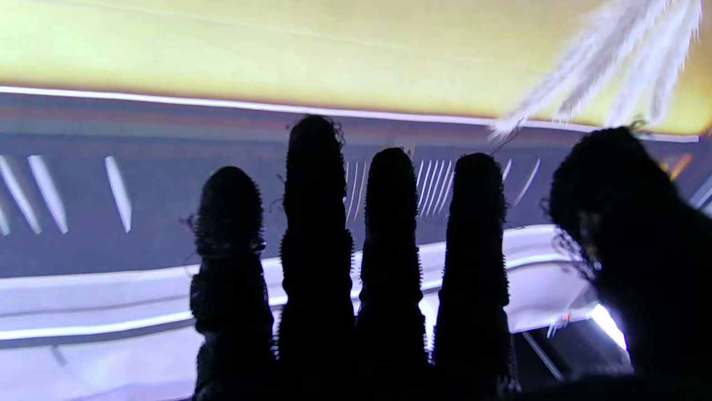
Question: Do you think the point at <408, 127> or the point at <42, 137> is closer to the camera? Use a full sentence.
Answer: Checking the point at <408, 127> against the point at <42, 137>, the one with less depth is the point at <42, 137>.

Question: Can you tell how far the point at <481, 21> is from the camera, in m? Use a full sentence.
Answer: The estimated depth of the point at <481, 21> from the camera is 0.313m.

Question: Any idea how far the point at <545, 175> is from the point at <510, 44>, in m? Tell me briefly.
Answer: Straight-line distance, the point at <545, 175> to the point at <510, 44>: 0.254m.

Question: The point at <545, 175> or the point at <510, 44>: which one is farther away from the camera? Use a full sentence.
Answer: Comparing the point at <510, 44> and the point at <545, 175>, the more distant object is the point at <545, 175>.

Question: Quick check: how far is the point at <408, 127> from the point at <481, 21>, in m? Tell me briefly.
Answer: Straight-line distance, the point at <408, 127> to the point at <481, 21>: 0.129m.

Question: distance camera the point at <550, 25>
[m] Use a full sentence.
Answer: The point at <550, 25> lies at roughly 0.340m from the camera.

Question: Work out how far the point at <558, 274> is from the camera's viewpoint. [m] Use a full sentence.
Answer: The distance between the lens and the point at <558, 274> is 0.723m.

Question: Distance from the point at <550, 25> to the point at <42, 137>, in m? Use a full sentence.
Answer: A string stretched from the point at <42, 137> to the point at <550, 25> would measure 0.520m.

